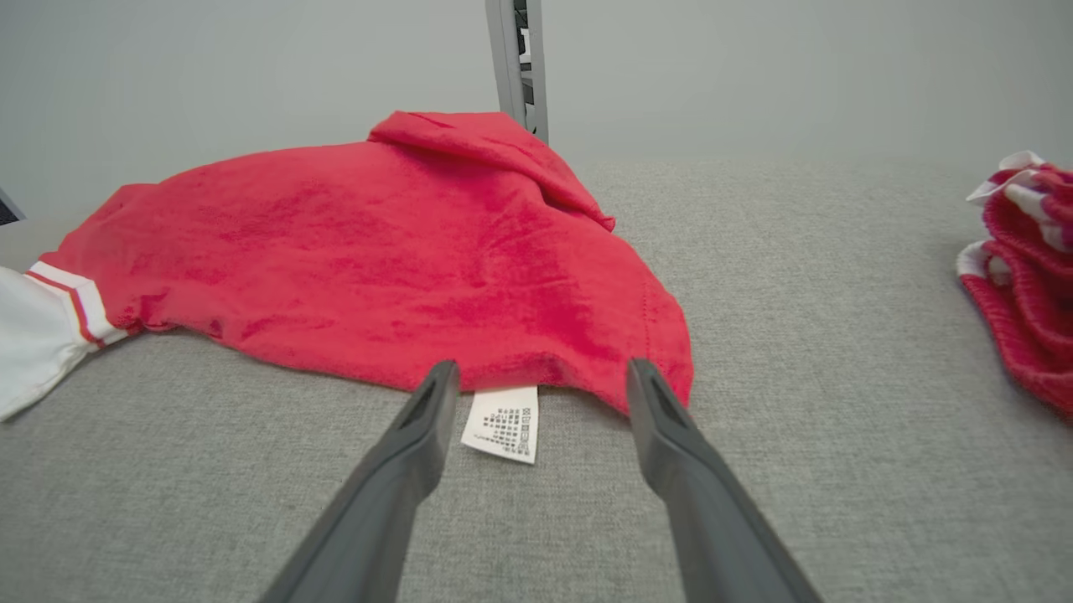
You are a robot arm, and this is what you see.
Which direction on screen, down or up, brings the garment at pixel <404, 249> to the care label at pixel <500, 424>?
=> Down
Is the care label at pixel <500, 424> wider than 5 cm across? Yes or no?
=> No
